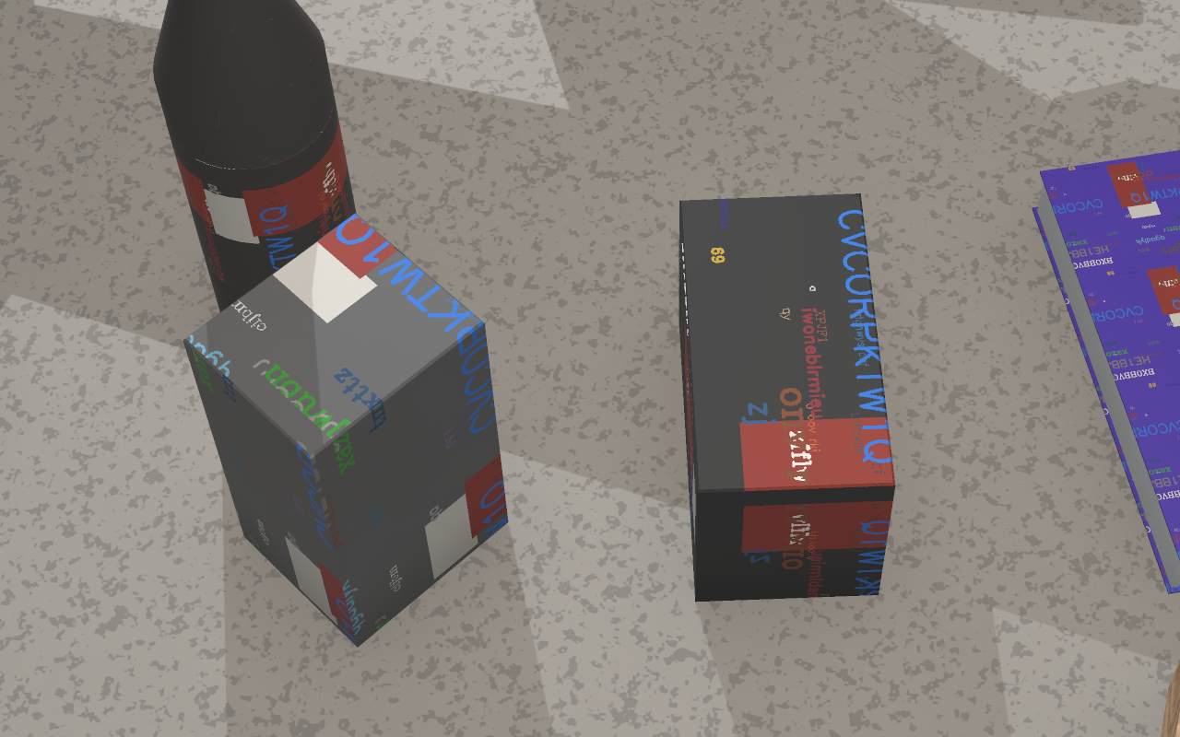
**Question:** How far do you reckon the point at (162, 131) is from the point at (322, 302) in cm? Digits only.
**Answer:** 24.4

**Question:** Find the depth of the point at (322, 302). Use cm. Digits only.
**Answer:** 73.5

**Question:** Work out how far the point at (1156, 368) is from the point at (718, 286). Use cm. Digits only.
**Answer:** 17.1

